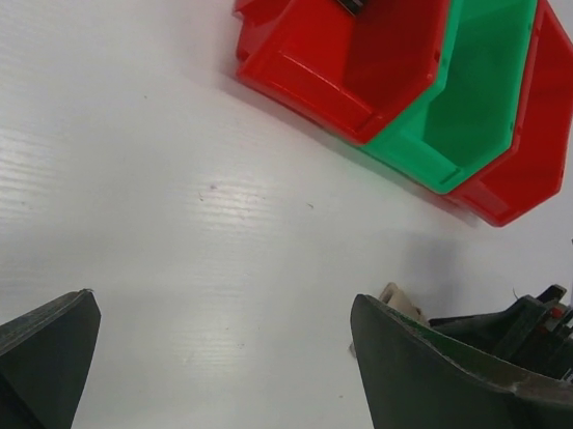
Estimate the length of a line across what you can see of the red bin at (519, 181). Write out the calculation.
Physical size ≈ 17.7 cm
Edge pixels: (489, 222), (572, 46)
Apparent size = √((572 - 489)² + (222 - 46)²) = 195 px
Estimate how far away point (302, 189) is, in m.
0.341
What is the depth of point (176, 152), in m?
0.277
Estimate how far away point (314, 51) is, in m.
0.332
